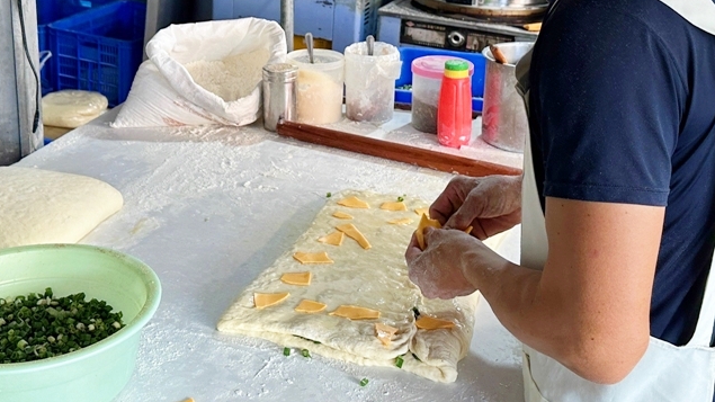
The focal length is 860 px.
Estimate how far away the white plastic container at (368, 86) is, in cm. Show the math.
Endpoints: (372, 36), (373, 124)
True span: about 24.4 cm
Apparent span = sqrt((373 - 372)^2 + (124 - 36)^2) = 88 px
Depth = focal length * true span / apparent span = 860 * 24.4 / 88 = 238.5 cm
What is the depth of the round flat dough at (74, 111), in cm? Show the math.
Endpoints: (41, 108), (107, 108)
True span: about 26.1 cm
Apparent span = 107 - 41 = 66 px
Depth = focal length * true span / apparent span = 860 * 26.1 / 66 = 340.1 cm
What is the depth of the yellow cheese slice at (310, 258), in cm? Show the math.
Endpoints: (293, 258), (331, 258)
True span: about 7.2 cm
Apparent span = 331 - 293 = 38 px
Depth = focal length * true span / apparent span = 860 * 7.2 / 38 = 162.9 cm
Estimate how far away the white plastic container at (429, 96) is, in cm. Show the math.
Endpoints: (445, 53), (417, 130)
True span: about 22.5 cm
Apparent span = sqrt((445 - 417)^2 + (130 - 53)^2) = 82 px
Depth = focal length * true span / apparent span = 860 * 22.5 / 82 = 236.0 cm
